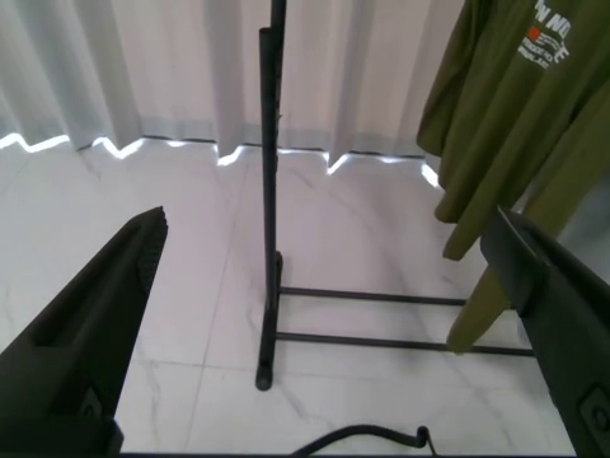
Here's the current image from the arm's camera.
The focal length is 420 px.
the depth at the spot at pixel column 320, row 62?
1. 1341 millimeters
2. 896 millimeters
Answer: 1
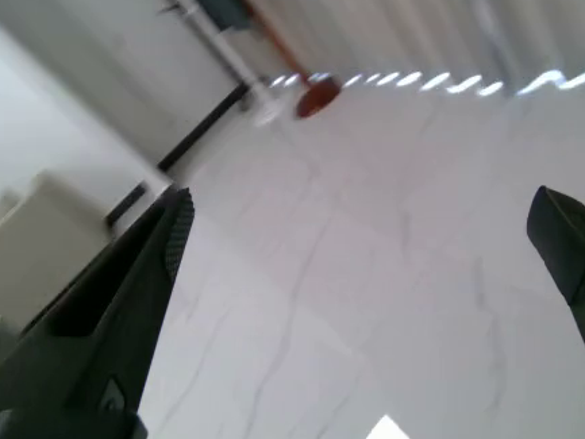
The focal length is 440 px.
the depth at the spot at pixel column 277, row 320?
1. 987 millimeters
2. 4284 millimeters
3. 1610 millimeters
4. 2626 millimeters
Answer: 3
